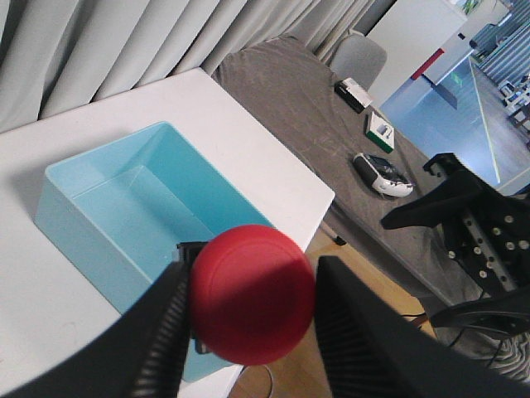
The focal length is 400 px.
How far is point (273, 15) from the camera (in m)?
1.271
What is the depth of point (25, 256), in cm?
50.6
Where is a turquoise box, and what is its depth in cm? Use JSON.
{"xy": [142, 194], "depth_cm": 67.4}
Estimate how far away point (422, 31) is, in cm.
224.0
